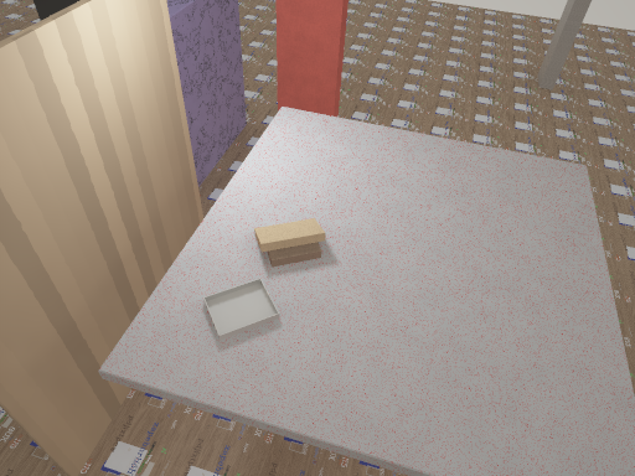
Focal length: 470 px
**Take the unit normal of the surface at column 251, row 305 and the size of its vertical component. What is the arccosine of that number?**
0 deg

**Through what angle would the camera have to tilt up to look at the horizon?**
45 deg

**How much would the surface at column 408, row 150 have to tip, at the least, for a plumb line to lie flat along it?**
90 deg

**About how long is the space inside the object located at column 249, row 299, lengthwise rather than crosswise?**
11 cm

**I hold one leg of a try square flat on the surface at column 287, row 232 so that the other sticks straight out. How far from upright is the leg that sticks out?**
19 deg

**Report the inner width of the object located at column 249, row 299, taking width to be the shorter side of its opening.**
9 cm

